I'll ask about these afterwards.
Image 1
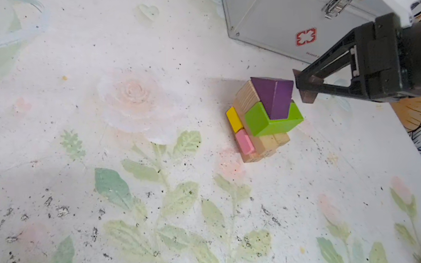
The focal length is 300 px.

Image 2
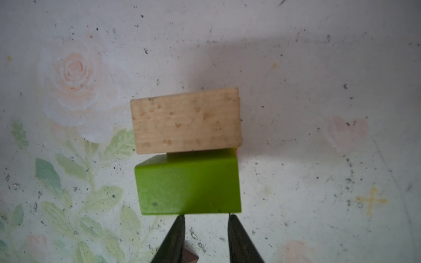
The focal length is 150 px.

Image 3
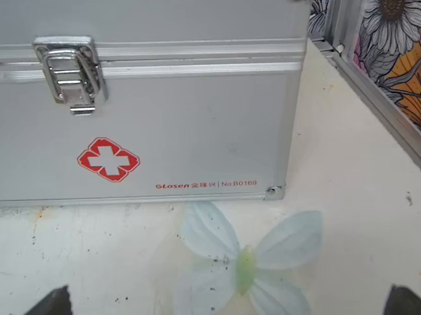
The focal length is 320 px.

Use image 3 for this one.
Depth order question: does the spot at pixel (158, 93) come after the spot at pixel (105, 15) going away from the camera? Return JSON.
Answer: {"value": true}
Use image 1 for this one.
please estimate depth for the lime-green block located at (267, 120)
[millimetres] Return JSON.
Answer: {"value_mm": 368}
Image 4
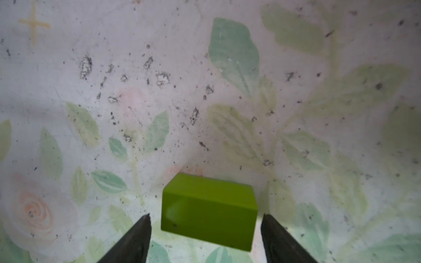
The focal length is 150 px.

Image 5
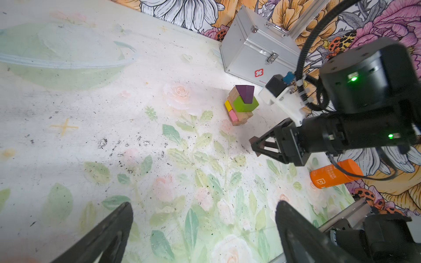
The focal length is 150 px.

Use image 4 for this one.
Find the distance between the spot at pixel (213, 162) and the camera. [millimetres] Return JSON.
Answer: {"value_mm": 117}
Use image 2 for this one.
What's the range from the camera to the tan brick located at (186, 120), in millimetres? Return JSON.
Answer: {"value_mm": 78}
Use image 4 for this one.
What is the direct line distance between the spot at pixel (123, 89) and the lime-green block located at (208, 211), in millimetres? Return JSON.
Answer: {"value_mm": 110}
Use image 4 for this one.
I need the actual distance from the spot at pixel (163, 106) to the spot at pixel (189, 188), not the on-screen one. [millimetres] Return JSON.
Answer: {"value_mm": 63}
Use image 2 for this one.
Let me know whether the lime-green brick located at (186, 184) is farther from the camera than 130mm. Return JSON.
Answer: {"value": false}
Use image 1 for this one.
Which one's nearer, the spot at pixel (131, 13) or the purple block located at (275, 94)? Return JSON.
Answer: {"value": "purple block located at (275, 94)"}
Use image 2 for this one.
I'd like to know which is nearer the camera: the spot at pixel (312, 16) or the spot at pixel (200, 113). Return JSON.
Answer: {"value": "spot at pixel (200, 113)"}
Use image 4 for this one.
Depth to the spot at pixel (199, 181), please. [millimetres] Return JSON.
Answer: {"value_mm": 112}
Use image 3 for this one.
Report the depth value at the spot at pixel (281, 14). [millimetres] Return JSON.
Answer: {"value_mm": 152}
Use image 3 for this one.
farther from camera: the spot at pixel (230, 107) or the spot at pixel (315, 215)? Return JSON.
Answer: {"value": "spot at pixel (315, 215)"}
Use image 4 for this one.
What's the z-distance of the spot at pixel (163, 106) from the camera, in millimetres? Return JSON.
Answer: {"value_mm": 117}
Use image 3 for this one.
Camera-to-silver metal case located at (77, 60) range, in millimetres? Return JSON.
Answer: {"value_mm": 164}
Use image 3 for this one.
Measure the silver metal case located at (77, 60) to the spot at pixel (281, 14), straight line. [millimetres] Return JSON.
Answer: {"value_mm": 106}
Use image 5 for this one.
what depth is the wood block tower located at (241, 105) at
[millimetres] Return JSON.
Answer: {"value_mm": 376}
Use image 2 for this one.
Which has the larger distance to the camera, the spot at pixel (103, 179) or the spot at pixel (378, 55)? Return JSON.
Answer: {"value": "spot at pixel (103, 179)"}
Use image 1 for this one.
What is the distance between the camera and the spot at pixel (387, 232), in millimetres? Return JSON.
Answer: {"value_mm": 497}
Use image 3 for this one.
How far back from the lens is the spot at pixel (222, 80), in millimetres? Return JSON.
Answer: {"value_mm": 178}
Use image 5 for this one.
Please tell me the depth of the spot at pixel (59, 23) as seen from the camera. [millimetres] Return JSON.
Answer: {"value_mm": 334}
